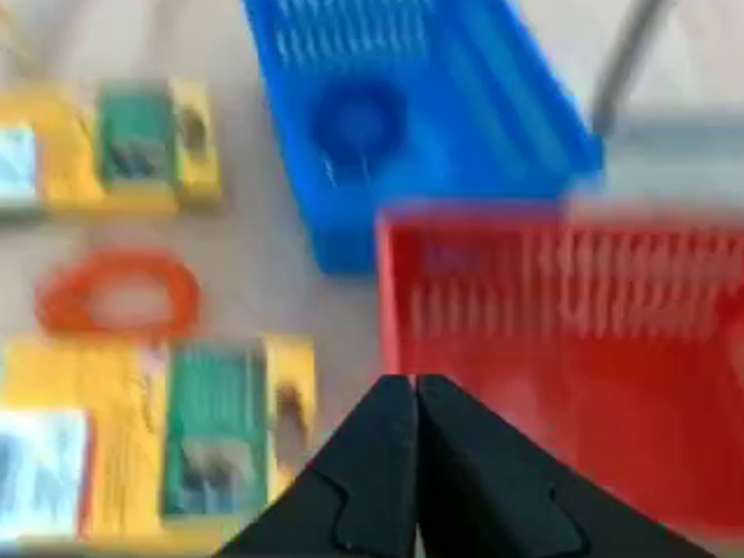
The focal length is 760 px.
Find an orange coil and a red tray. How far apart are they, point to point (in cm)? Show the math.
Orange coil: at (112, 268), depth ≈ 28.9 cm
Red tray: at (649, 331), depth ≈ 28.9 cm
Difference across the image ≈ 20.7 cm
Depth difference = 28.9 - 28.9 = 0.0 cm
Straight-line distance = sqrt(difference across the image^2 + depth difference^2) = sqrt(20.7^2 + 0.0^2) = 20.7 cm
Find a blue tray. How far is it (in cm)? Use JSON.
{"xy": [421, 110], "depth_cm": 36.3}
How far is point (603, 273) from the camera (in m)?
0.269
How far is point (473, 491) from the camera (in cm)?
7.3
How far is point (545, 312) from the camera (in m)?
0.282
